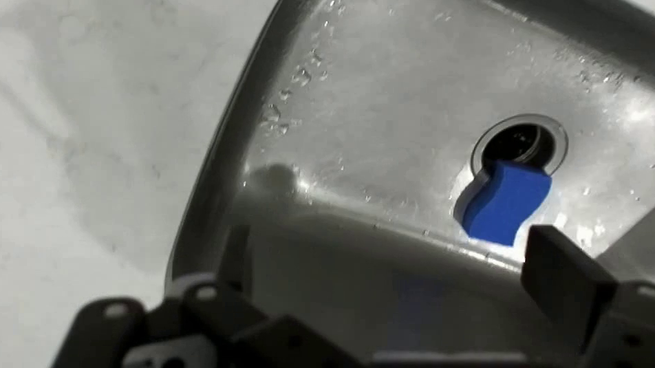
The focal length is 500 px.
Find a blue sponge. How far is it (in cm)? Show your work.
Position in the image: (510, 197)
Endpoints: (480, 239), (529, 168)
Size in the image = sqrt((529 - 480)**2 + (239 - 168)**2) = 86 px
Physical size ~ 11.6 cm
Depth = focal length * physical size / size in the image = 500 * 11.6 / 86 = 67.4 cm
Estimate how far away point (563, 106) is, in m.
0.605
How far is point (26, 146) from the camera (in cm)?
34.6
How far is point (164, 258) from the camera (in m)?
0.408
